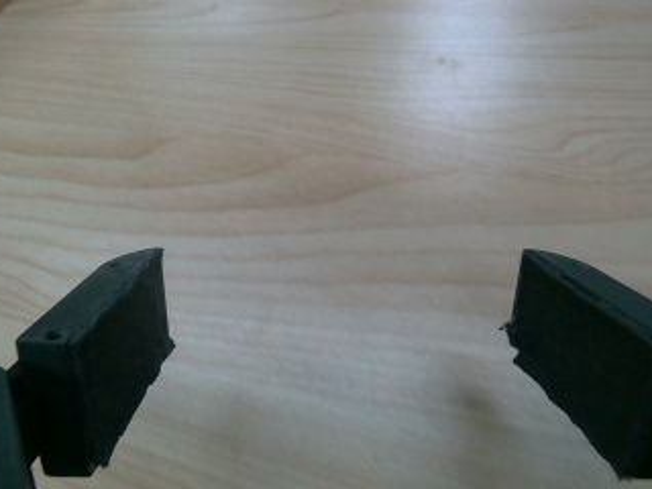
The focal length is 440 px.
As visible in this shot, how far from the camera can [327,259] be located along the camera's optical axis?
13.9 cm

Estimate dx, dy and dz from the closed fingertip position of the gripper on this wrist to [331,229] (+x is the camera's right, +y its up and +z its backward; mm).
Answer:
(-1, 11, -33)

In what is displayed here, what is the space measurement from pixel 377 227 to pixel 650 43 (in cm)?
14.3

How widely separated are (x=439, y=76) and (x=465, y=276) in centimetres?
9.2

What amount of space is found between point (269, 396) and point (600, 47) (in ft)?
0.62

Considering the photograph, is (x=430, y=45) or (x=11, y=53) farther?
(x=11, y=53)

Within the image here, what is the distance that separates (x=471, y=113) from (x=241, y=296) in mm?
110

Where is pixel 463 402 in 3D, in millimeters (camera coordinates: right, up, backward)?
(35, -40, -115)

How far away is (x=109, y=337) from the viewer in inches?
2.70

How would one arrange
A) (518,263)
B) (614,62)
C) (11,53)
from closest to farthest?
(518,263) → (614,62) → (11,53)

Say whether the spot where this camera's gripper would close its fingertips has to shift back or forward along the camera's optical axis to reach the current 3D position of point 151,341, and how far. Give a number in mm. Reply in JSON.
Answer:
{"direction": "back", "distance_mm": 29}

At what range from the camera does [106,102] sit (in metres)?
0.19

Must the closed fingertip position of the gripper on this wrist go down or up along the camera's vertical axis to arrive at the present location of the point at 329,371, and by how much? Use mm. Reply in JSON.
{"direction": "down", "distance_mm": 28}

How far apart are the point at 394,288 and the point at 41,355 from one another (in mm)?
95

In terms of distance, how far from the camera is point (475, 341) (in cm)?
12.3

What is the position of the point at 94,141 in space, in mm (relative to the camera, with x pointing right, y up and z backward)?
(-94, 42, -175)

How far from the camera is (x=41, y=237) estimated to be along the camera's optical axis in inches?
5.94

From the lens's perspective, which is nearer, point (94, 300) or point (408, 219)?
point (94, 300)

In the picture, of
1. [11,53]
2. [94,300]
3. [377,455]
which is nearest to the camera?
[94,300]

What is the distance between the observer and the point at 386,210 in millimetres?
148

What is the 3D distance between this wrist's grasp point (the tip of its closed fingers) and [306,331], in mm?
25

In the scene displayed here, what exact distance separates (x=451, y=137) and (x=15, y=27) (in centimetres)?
23.5

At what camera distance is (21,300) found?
138 mm

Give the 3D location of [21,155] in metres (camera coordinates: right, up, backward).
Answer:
(-0.125, 0.036, -0.174)

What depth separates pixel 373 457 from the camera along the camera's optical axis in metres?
0.11

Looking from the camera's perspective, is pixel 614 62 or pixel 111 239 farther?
pixel 614 62

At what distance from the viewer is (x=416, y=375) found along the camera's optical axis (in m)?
0.12
